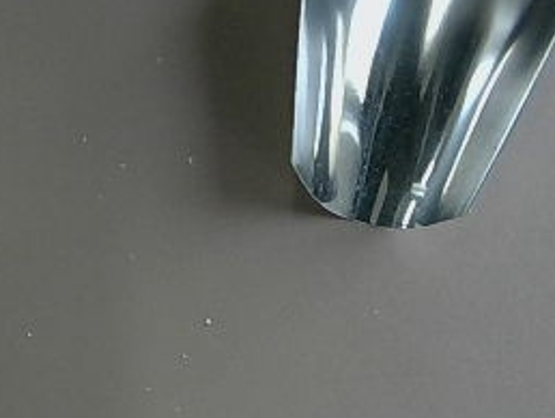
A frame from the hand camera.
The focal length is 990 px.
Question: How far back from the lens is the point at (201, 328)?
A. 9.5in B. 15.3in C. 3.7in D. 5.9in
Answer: B

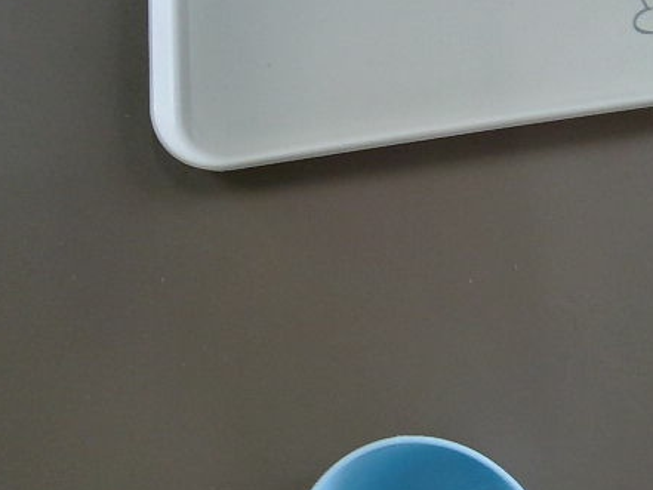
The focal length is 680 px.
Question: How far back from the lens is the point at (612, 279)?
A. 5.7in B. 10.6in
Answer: B

